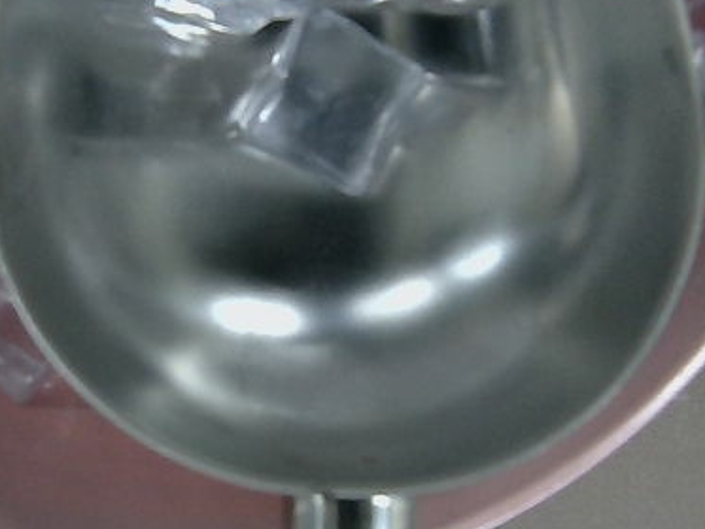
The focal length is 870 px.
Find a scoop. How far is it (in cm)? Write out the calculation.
Position in the image: (350, 352)
Opposite edges: (17, 304), (670, 304)
Span in the image = 670 − 17 = 653 px
Physical span ≈ 8.7 cm
Distance = focal length × physical span / span in the image = 870 × 8.7 / 653 = 11.6 cm
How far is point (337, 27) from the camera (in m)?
0.13
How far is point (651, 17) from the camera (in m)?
0.12
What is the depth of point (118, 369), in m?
0.11
